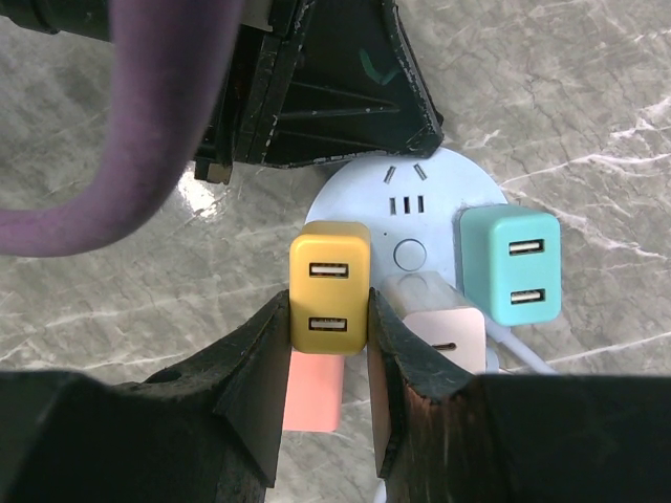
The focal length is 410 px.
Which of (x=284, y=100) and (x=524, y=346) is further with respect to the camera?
(x=524, y=346)

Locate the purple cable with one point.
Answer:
(93, 199)

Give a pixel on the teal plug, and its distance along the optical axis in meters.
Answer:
(511, 275), 0.144 meters

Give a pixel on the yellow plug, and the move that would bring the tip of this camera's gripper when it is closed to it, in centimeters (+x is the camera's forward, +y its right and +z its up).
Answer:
(330, 267), offset (-1.9, 0.1, 1.3)

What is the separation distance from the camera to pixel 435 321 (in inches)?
5.36

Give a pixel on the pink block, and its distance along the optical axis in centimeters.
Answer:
(315, 393), 19.9 centimeters

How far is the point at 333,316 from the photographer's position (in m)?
0.133

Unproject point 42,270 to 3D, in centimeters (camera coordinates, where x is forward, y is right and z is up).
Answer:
(21.6, -15.9, -1.2)

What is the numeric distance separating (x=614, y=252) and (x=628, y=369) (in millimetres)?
69

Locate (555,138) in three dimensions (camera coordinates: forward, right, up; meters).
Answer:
(0.210, 0.109, 0.057)

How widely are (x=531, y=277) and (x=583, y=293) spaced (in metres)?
0.103

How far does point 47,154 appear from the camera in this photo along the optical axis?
20.7 centimetres

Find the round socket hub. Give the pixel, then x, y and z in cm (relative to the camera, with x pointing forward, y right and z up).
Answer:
(405, 189), at (18.6, 2.8, 2.7)

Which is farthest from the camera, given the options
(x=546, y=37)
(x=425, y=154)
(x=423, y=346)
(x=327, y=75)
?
(x=546, y=37)

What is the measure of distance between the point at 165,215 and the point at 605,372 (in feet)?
0.852

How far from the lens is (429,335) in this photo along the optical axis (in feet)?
0.449

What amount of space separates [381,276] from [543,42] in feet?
0.465

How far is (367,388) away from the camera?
0.230 meters

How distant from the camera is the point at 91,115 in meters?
0.204

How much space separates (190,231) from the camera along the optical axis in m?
0.214

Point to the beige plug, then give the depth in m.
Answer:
[440, 320], 0.136 m

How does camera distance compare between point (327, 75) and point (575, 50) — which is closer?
point (327, 75)

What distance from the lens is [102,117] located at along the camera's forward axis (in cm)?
20.4
